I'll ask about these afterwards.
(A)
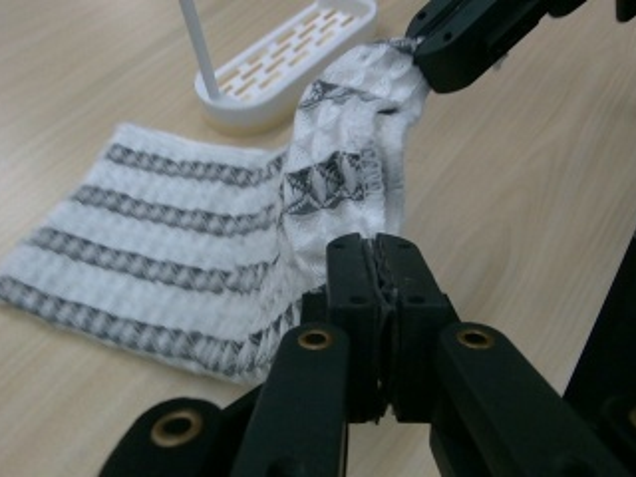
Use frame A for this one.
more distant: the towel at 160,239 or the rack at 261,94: the rack
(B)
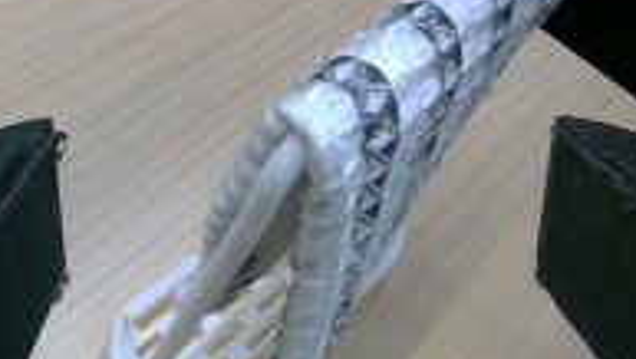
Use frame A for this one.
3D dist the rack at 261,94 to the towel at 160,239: 5 in
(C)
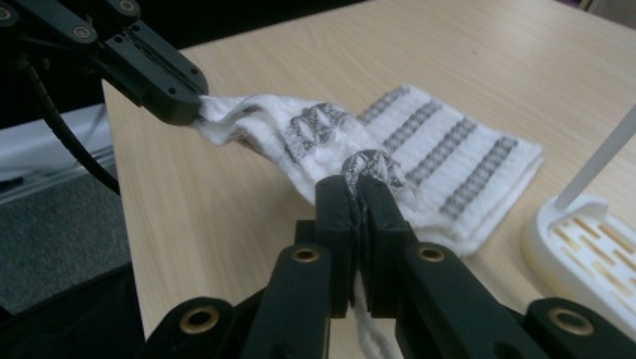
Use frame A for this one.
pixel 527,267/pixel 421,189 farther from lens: pixel 421,189
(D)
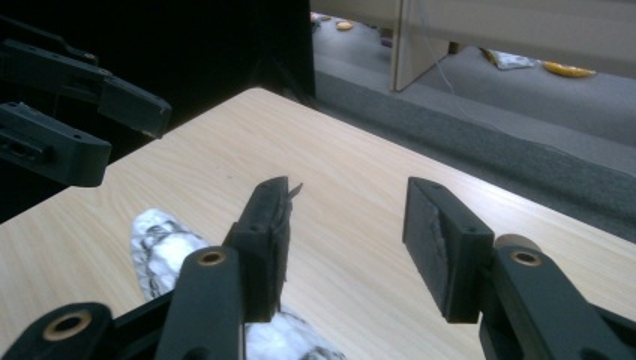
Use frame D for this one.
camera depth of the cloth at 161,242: 6 in
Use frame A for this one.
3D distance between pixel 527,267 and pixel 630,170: 4 in
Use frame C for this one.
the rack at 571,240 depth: 8 in
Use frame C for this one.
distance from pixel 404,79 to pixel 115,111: 11 in
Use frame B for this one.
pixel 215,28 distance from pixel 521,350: 10 in
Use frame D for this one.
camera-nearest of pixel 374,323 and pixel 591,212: pixel 374,323
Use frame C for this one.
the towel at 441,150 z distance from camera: 11 in
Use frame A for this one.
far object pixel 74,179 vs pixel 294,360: pixel 74,179
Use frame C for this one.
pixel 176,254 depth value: 9 in
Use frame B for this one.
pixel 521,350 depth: 15 in
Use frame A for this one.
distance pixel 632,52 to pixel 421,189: 9 in
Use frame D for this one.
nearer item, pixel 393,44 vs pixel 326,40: pixel 393,44
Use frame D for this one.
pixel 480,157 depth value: 54 in
